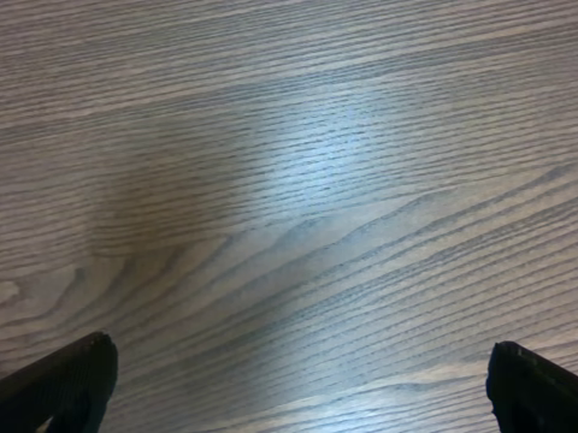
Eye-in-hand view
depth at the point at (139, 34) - 23.8 centimetres
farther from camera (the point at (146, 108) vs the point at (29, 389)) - The point at (146, 108)
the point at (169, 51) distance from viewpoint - 24.0 centimetres
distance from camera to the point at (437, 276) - 26.3 centimetres
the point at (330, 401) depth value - 26.3 centimetres
